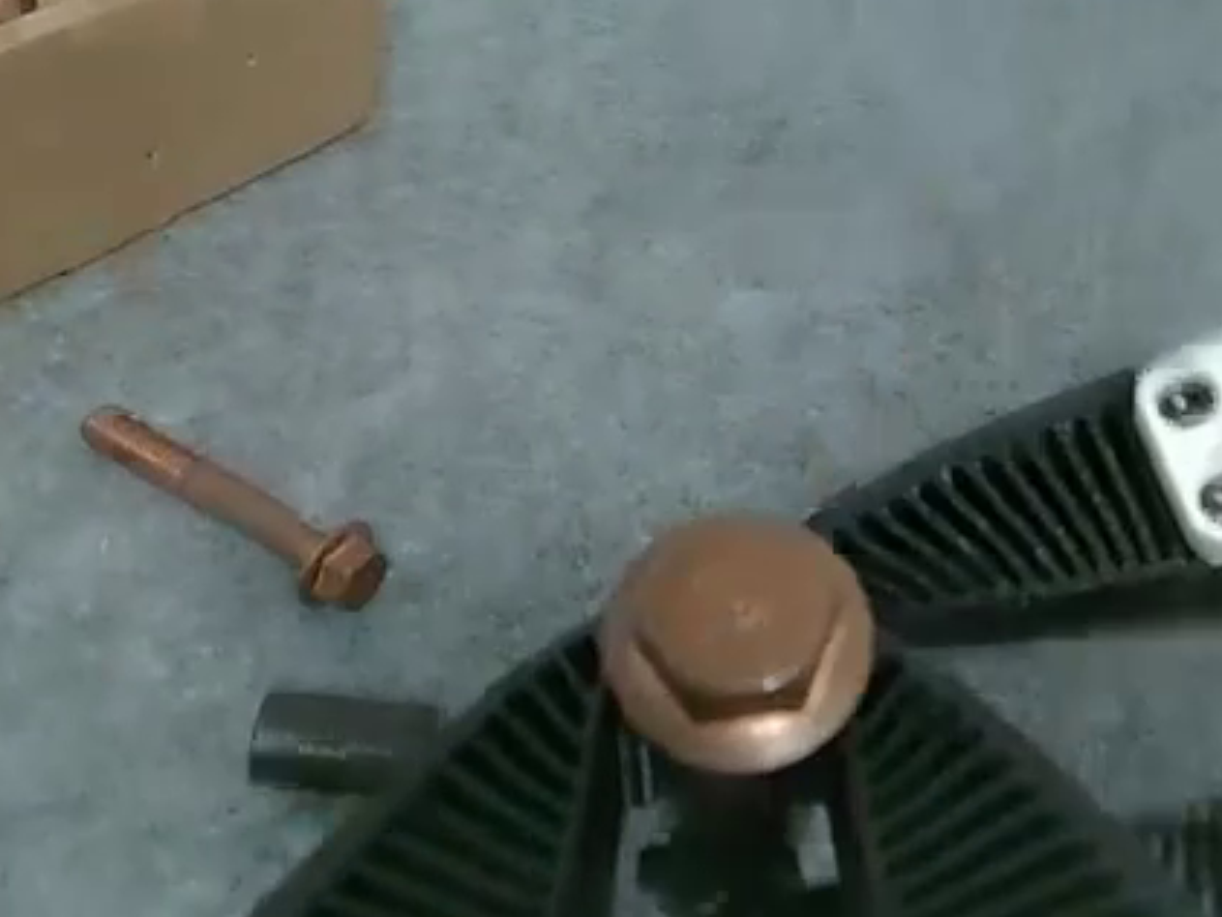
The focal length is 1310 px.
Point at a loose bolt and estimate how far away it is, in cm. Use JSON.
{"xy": [216, 506], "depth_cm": 28.0}
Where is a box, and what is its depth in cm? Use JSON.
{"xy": [146, 42], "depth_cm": 29.2}
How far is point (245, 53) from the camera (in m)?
0.317
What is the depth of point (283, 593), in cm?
27.7
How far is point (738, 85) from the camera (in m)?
0.440
